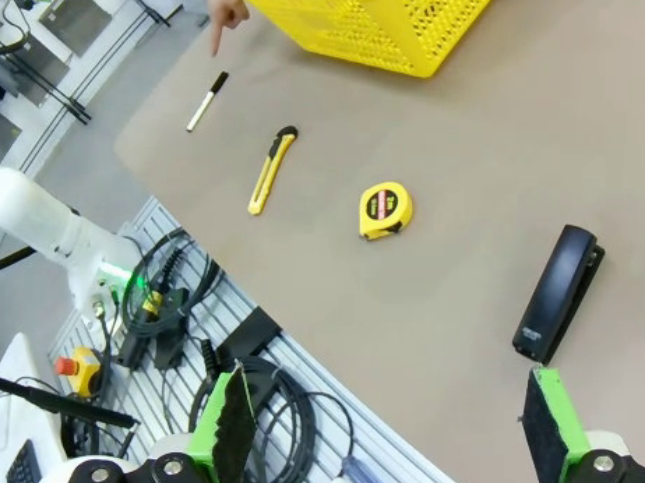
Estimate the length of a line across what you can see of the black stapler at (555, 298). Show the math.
Actual span ≈ 11.5 cm
Edges: (528, 357), (588, 231)
Span in pixels = √((588 − 528)² + (357 − 231)²) = 140 px
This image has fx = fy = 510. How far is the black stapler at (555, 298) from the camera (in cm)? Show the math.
Distance from the camera = focal length × actual span ÷ span in pixels = 510 × 11.5 ÷ 140 = 41.9 cm
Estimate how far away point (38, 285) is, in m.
2.867
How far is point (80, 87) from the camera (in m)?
3.784
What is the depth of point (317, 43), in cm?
72.8
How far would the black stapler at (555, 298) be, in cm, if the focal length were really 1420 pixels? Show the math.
Distance from the camera = focal length × actual span ÷ span in pixels = 1420 × 11.5 ÷ 140 = 116.6 cm
